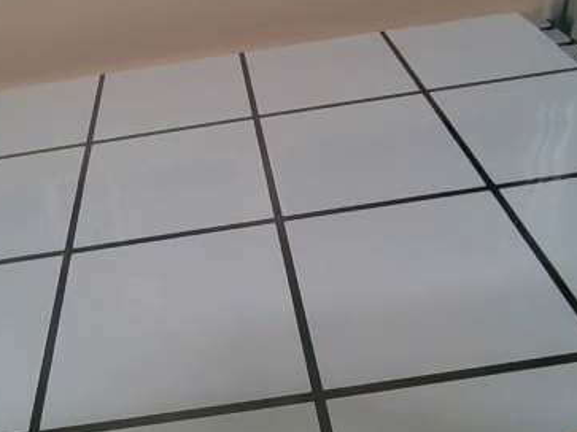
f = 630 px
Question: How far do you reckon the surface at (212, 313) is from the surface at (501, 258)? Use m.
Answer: 0.120 m

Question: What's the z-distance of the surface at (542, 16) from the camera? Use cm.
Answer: 49.4 cm

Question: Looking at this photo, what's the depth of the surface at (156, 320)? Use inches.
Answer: 9.7 in

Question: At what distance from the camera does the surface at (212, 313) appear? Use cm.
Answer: 24.8 cm

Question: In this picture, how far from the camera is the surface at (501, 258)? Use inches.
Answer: 10.4 in

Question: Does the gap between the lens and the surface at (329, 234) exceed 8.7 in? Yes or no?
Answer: Yes

